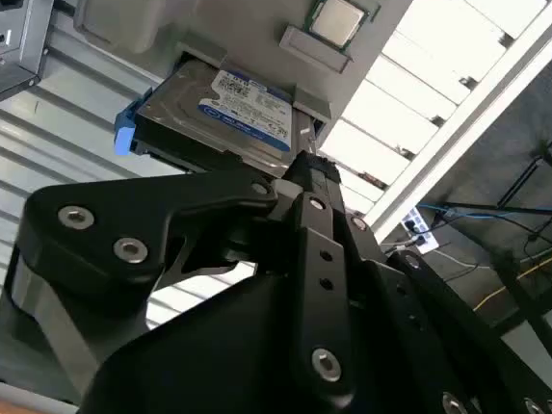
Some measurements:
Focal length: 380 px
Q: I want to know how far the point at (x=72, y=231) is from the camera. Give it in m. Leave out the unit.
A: 0.071
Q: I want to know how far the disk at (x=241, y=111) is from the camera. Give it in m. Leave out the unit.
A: 0.238
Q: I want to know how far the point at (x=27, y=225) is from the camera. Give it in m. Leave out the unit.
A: 0.071
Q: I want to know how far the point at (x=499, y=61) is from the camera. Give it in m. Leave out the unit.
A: 0.304
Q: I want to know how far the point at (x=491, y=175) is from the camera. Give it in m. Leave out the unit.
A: 1.266
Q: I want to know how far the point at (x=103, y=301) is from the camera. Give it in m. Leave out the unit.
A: 0.070
